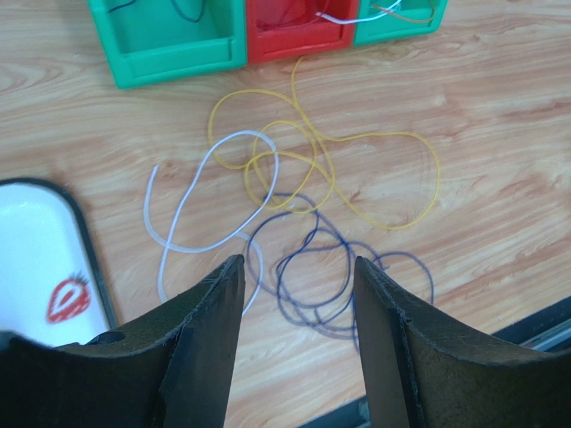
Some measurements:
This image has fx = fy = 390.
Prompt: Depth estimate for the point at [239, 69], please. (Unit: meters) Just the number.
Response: 0.403

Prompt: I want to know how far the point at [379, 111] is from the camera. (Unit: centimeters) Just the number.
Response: 44.6

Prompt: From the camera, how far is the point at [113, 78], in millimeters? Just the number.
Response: 333

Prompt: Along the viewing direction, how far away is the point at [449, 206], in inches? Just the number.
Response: 18.1

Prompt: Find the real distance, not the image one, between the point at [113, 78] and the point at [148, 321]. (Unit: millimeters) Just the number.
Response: 307

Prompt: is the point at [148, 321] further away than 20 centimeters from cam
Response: No.

